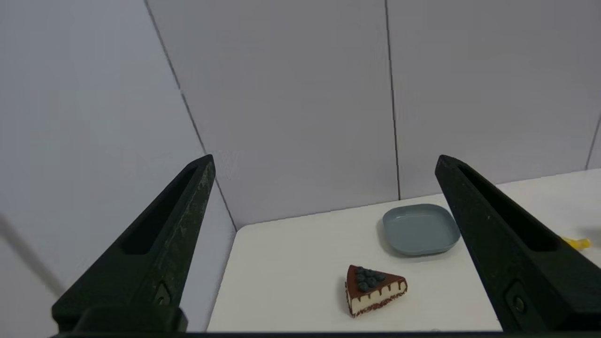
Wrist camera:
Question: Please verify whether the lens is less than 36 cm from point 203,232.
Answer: No

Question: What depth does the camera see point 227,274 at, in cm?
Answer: 62.2 cm

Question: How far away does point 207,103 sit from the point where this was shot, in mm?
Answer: 608 mm

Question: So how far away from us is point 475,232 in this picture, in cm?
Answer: 9.6 cm

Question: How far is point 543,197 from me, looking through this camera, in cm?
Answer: 61.0 cm

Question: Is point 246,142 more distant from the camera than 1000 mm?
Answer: No

